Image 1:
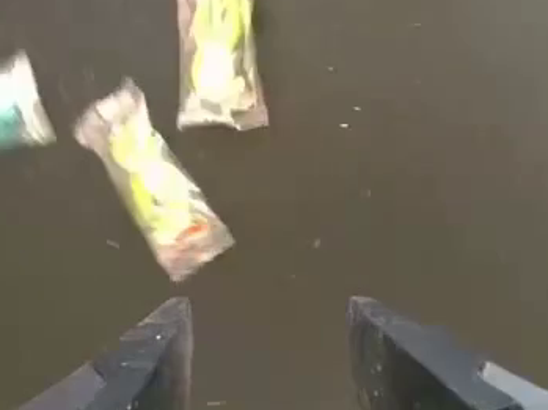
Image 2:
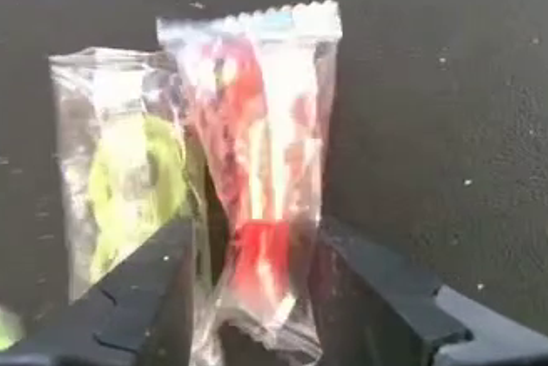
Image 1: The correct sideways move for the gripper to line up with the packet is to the left.
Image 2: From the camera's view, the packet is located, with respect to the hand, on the left.
